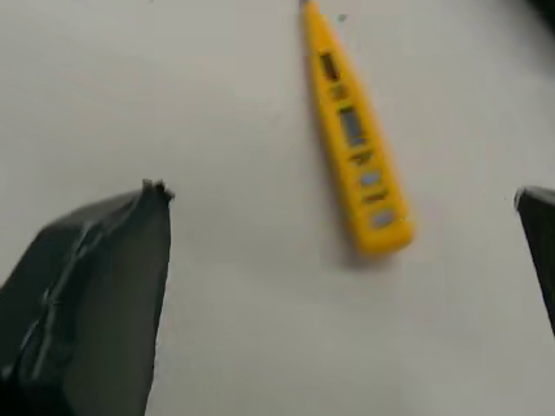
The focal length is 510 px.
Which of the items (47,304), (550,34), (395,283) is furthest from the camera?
(550,34)

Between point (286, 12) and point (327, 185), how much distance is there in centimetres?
8.2

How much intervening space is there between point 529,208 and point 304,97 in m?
0.109

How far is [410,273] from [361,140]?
49 mm

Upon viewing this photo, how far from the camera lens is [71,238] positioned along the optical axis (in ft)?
0.227

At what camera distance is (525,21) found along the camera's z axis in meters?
0.221

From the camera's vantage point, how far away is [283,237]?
0.159 meters

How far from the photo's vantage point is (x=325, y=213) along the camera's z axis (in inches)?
6.47

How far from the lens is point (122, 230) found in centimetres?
7.5

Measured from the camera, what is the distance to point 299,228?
0.529 ft

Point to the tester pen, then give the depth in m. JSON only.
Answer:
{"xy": [352, 136], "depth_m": 0.175}

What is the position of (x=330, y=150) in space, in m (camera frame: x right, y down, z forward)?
(0.019, -0.020, 0.176)

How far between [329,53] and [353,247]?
0.079 metres

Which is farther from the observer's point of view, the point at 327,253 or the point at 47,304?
the point at 327,253

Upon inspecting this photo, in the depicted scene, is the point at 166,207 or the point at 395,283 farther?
the point at 395,283

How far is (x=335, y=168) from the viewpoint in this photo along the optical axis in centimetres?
17.2

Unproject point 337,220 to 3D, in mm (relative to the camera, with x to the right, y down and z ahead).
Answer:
(19, 4, 163)

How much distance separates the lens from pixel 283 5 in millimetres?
208
